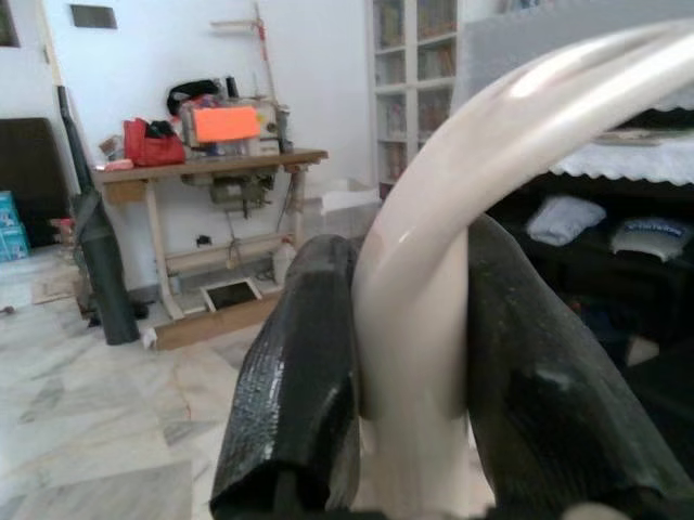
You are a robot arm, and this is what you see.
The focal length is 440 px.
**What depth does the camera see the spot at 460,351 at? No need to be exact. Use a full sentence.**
From the viewpoint of this photo, the spot at 460,351 is 0.07 meters away.

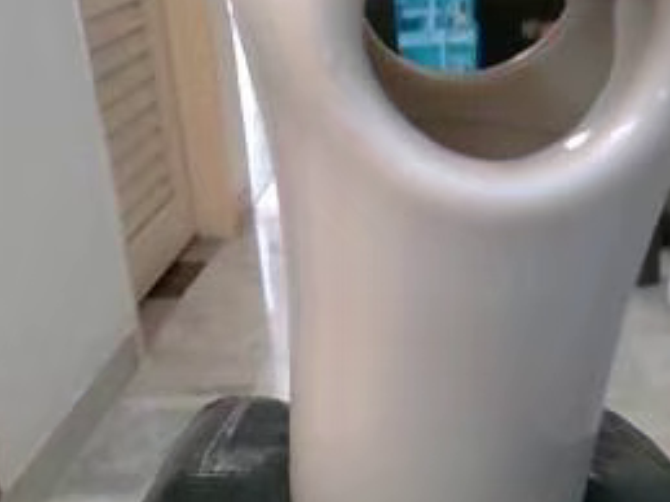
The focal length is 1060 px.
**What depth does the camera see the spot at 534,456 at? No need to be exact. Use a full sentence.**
From the viewpoint of this photo, the spot at 534,456 is 0.07 meters away.

